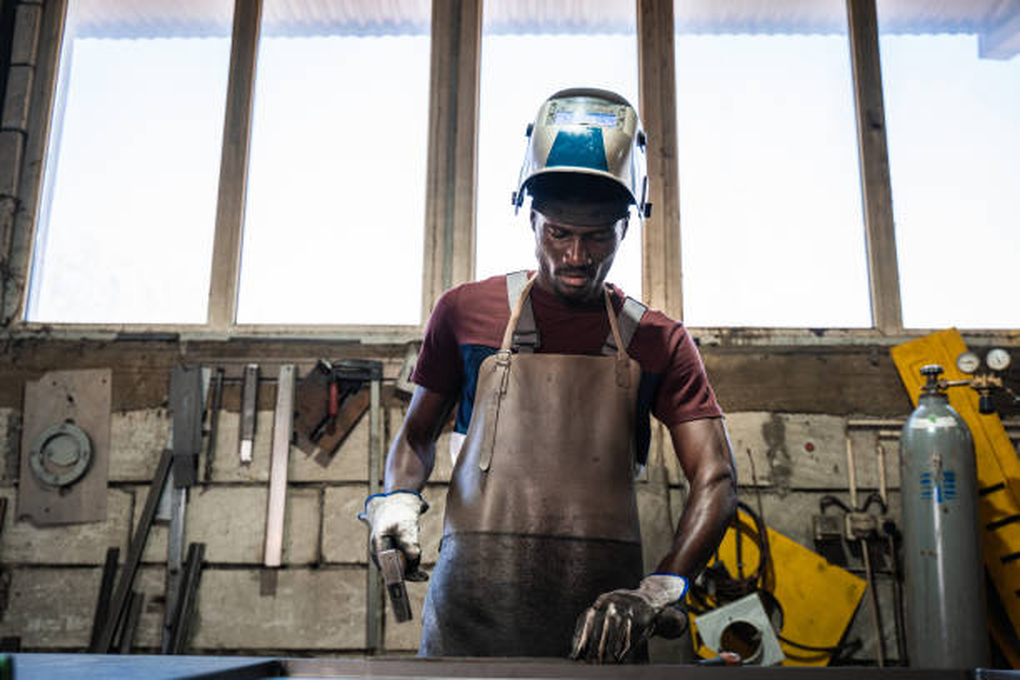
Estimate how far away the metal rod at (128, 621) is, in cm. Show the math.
Opposite edges: (138, 591), (120, 653)
Actual span ≈ 24.4 cm
Span in pixels = √((138 - 120)² + (653 - 591)²) = 65 px
Focal length ≈ 800 px
Depth = focal length × actual span / span in pixels = 800 × 24.4 / 65 = 300.3 cm
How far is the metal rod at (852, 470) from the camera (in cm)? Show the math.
Opposite edges: (849, 434), (853, 506)
Actual span ≈ 28.8 cm
Span in pixels = √((853 - 849)² + (506 - 434)²) = 72 px
Depth = focal length × actual span / span in pixels = 800 × 28.8 / 72 = 320.0 cm
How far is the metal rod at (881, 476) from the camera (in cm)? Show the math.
Opposite edges: (880, 440), (883, 502)
Actual span ≈ 24.5 cm
Span in pixels = √((883 - 880)² + (502 - 440)²) = 62 px
Depth = focal length × actual span / span in pixels = 800 × 24.5 / 62 = 316.1 cm
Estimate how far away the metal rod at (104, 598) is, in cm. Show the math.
Opposite edges: (114, 546), (93, 651)
Actual span ≈ 41.2 cm
Span in pixels = √((114 - 93)² + (651 - 546)²) = 107 px
Depth = focal length × actual span / span in pixels = 800 × 41.2 / 107 = 308.0 cm
